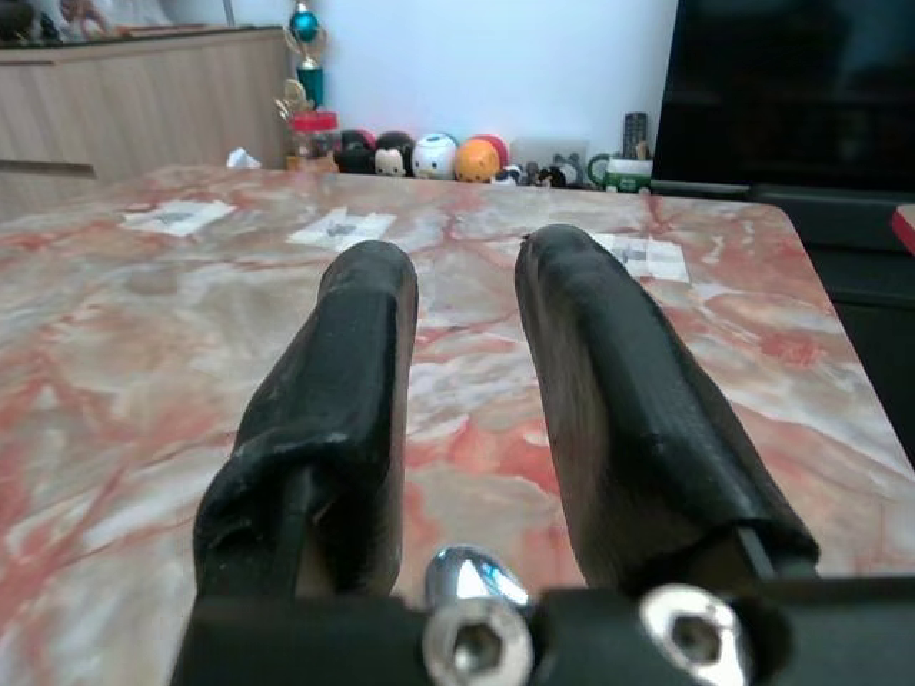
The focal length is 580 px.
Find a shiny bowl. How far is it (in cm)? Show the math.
Pixel: (478, 578)
Opposite edges: (425, 577), (515, 576)
Apparent size = √((515 − 425)² + (577 − 576)²) = 90 px
Physical size ≈ 3.9 cm
Depth = focal length × physical size ÷ apparent size = 580 × 3.9 ÷ 90 = 25.1 cm
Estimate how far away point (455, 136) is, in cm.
134.6
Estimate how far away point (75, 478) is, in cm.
31.1
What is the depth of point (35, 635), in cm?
23.4
